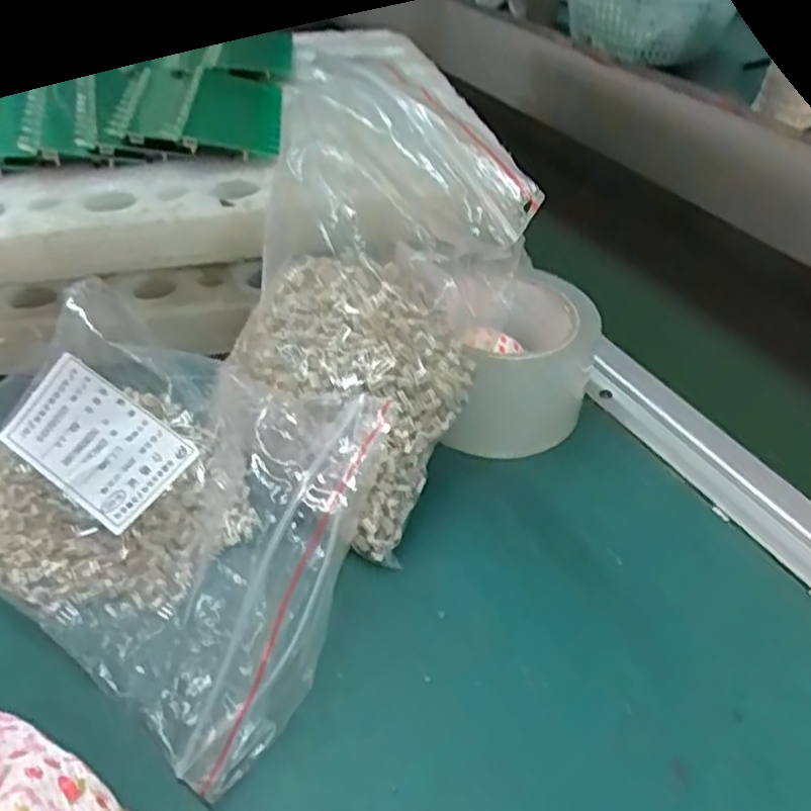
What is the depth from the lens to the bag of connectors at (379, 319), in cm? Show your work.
Opposite edges: (514, 163), (356, 553)
True size parallel to the image plane: about 19.4 cm
Apparent size = sqrt((514 - 356)^2 + (553 - 163)^2) = 421 px
Focal length: about 710 px
Distance = focal length * true size / apparent size = 710 * 19.4 / 421 = 32.7 cm
